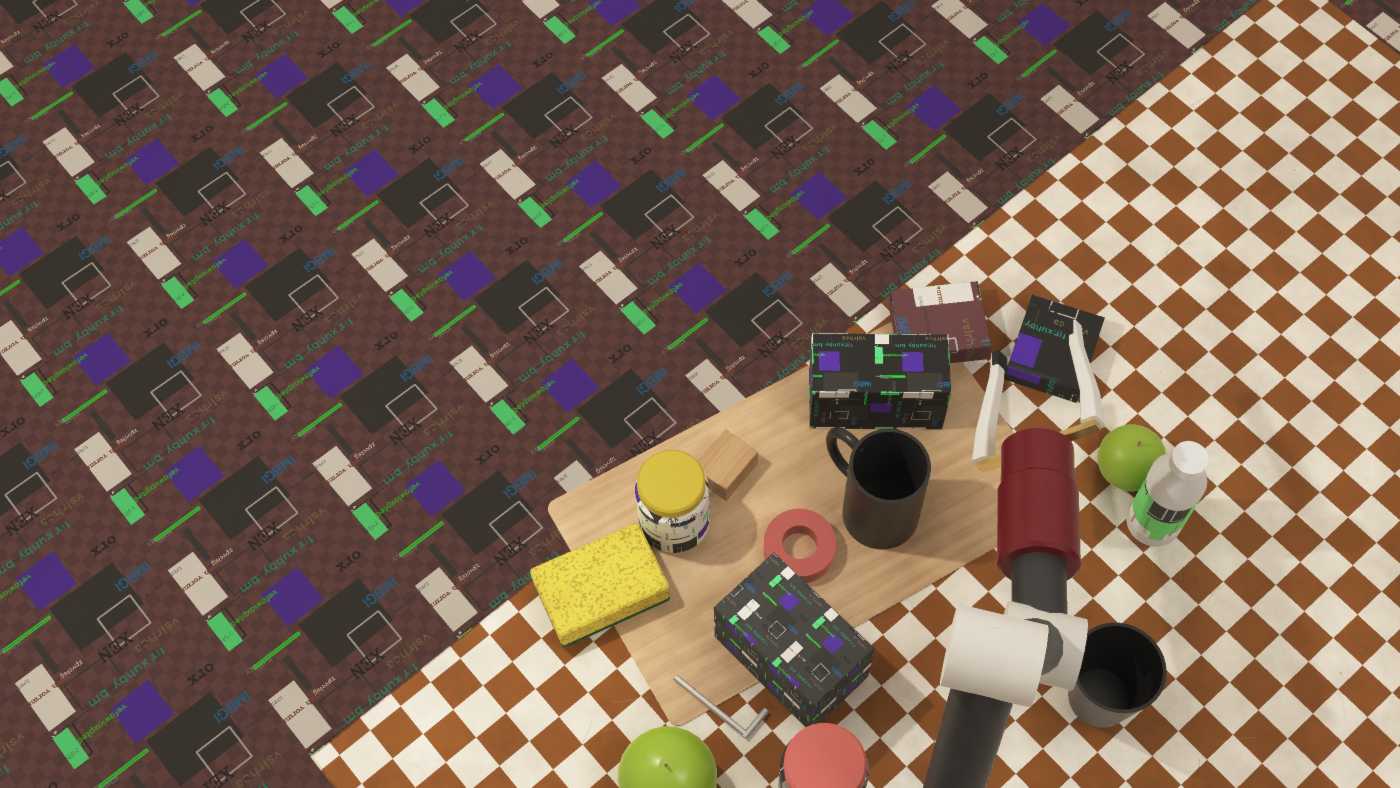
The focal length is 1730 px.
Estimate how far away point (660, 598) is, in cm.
152.7
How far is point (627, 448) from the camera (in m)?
2.561
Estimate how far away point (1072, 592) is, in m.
1.541
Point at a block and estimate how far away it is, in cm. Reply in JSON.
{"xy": [728, 464], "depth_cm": 157.0}
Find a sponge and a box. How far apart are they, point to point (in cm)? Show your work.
Sponge: at (600, 584), depth ≈ 151.3 cm
Box: at (1050, 348), depth ≈ 161.8 cm
Difference across the image ≈ 46.4 cm
Depth difference = 161.8 − 151.3 = 10.5 cm
Straight-line distance = √(difference across the image² + depth difference²) = √(46.4² + 10.5²) = 47.6 cm
